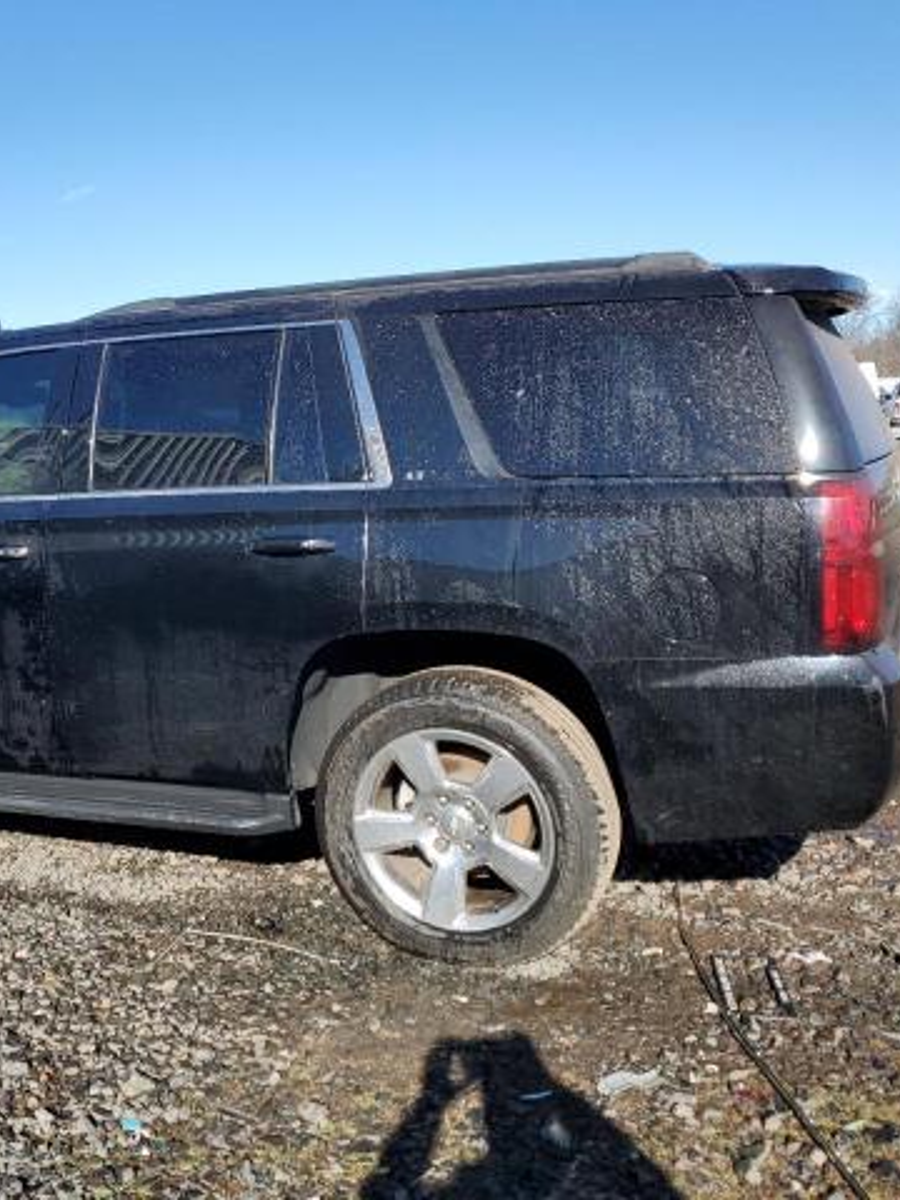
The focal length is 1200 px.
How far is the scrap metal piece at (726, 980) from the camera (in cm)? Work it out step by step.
Endpoints: (714, 956), (735, 1012)
True size ≈ 16.9 cm
Apparent size = √((735 − 714)² + (1012 − 956)²) = 60 px
Distance from the camera = focal length × true size / apparent size = 1200 × 16.9 / 60 = 338.0 cm
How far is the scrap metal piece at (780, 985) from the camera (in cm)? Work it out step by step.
Endpoints: (766, 958), (788, 1013)
True size ≈ 16.7 cm
Apparent size = √((788 − 766)² + (1013 − 958)²) = 59 px
Distance from the camera = focal length × true size / apparent size = 1200 × 16.7 / 59 = 339.7 cm
